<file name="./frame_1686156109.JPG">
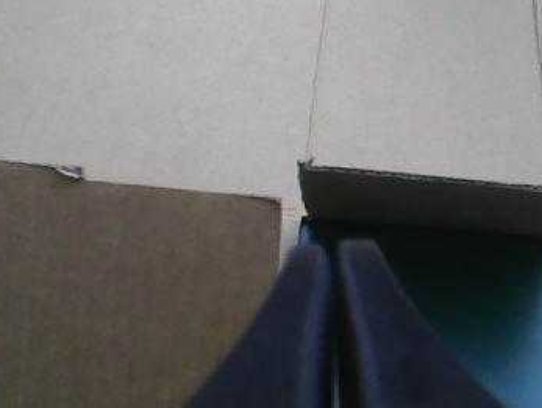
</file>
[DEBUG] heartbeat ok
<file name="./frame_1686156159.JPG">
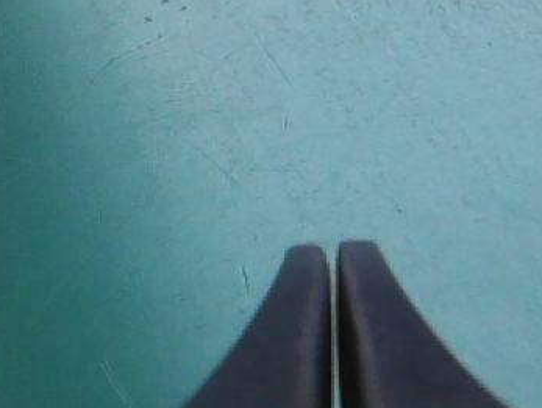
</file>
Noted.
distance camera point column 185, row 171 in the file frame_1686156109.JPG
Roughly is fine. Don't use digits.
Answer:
thirteen inches
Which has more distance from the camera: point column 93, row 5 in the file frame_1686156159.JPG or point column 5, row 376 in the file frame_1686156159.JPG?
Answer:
point column 93, row 5 in the file frame_1686156159.JPG
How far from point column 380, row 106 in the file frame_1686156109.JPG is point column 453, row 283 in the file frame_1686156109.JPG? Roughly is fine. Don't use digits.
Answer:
three inches
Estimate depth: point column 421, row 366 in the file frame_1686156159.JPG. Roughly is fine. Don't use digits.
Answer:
three inches
